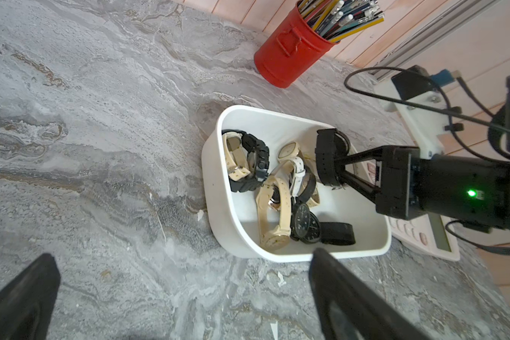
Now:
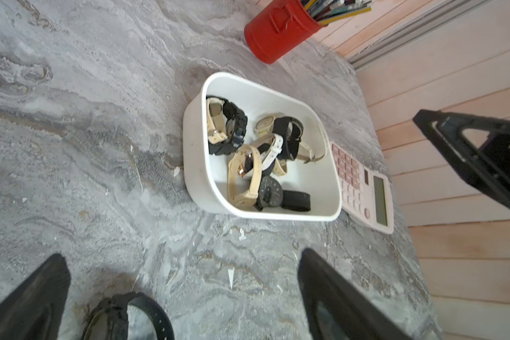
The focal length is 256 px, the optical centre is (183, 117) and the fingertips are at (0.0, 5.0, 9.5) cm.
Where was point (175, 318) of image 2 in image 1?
out of view
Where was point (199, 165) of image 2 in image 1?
[222, 206]
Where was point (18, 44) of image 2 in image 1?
[34, 106]
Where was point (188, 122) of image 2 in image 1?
[206, 160]
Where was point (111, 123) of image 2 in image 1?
[128, 171]
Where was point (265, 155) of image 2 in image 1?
[293, 184]
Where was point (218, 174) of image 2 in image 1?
[244, 213]
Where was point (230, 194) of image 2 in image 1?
[261, 233]
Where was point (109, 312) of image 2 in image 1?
out of view
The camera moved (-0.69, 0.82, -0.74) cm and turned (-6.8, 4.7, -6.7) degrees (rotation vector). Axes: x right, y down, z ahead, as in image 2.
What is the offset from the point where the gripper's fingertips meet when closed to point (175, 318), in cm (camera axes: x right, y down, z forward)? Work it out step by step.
Same point in image 1: out of view, so can't triangulate
Depth ≈ 25.0 cm
Right of the camera ≈ -0.8 cm
Down from the camera ≈ 18.5 cm
From the fingertips = (right, down, depth) − fingertips = (-0.8, 18.5, 25.0) − (0.0, 5.0, 9.5) = (-0.8, 13.5, 15.5) cm
Between the fingers? no
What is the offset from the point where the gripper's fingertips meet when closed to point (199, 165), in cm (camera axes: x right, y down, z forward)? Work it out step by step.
Same point in image 1: (222, 206)
Lens distortion: small, but non-square pixels can throw off triangulation
Depth ≈ 26.8 cm
Right of the camera ≈ 1.6 cm
Down from the camera ≈ 4.7 cm
From the fingertips = (right, down, depth) − fingertips = (1.6, 4.7, 26.8) − (0.0, 5.0, 9.5) = (1.6, -0.3, 17.3) cm
Between the fingers? no
